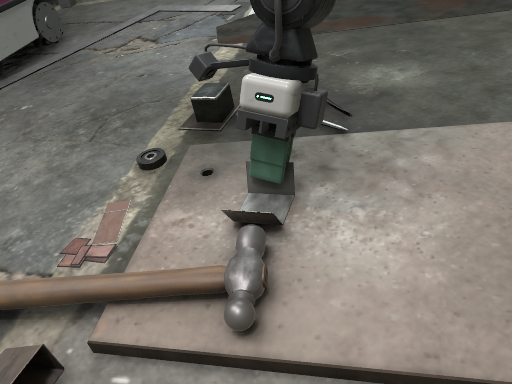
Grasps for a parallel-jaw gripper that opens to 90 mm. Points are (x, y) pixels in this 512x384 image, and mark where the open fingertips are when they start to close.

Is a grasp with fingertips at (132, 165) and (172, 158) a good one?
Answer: Yes

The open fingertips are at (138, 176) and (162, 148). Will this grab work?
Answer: Yes

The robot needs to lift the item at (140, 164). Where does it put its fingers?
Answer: [[131, 169], [174, 154]]

